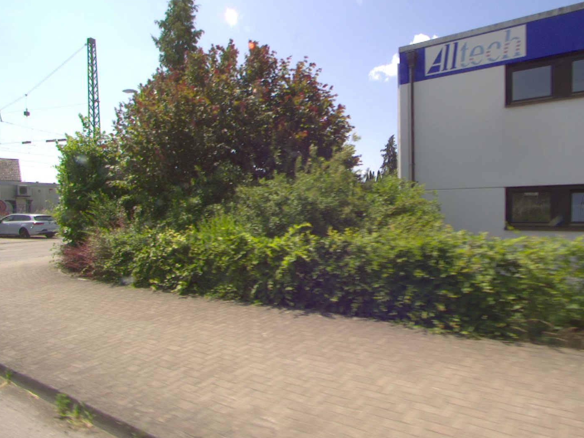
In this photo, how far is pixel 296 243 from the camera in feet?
20.6

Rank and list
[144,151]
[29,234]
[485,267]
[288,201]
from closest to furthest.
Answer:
[485,267] → [288,201] → [144,151] → [29,234]

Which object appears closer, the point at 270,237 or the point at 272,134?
the point at 270,237

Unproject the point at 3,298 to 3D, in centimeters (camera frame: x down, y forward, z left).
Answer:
(134, 769, 501)

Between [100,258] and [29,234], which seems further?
[29,234]

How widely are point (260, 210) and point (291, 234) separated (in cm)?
116

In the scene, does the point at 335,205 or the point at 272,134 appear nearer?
the point at 335,205

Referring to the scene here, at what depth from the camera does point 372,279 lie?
201 inches

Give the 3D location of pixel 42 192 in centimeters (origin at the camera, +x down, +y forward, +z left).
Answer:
(-190, 3256, 1856)

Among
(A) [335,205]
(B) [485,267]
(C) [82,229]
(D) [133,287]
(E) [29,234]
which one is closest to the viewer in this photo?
(B) [485,267]

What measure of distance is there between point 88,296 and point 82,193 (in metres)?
4.95

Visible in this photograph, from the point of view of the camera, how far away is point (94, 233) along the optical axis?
9725 mm

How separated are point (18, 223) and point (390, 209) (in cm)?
2559

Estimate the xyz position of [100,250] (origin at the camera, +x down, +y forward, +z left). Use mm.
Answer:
(600, 8561, 3799)

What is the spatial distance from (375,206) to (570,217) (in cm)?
485

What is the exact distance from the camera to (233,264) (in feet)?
21.4

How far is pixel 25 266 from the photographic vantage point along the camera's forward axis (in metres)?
12.8

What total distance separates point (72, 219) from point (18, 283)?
2951 millimetres

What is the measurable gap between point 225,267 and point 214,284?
0.41m

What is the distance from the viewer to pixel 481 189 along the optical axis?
9.89m

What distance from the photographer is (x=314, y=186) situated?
6451 mm

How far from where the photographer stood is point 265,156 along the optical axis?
32.2 ft

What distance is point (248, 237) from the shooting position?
245 inches
